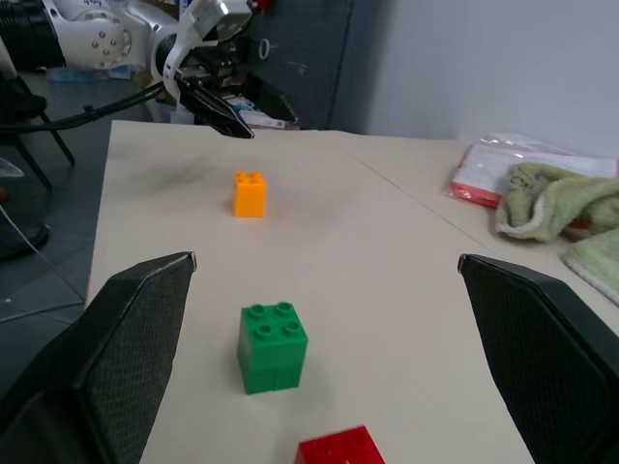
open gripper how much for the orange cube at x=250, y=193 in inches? 1.3 in.
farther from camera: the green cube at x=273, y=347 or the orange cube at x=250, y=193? The orange cube.
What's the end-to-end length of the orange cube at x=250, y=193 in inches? 1.8 in.
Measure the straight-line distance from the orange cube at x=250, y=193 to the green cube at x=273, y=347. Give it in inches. 8.3 in.
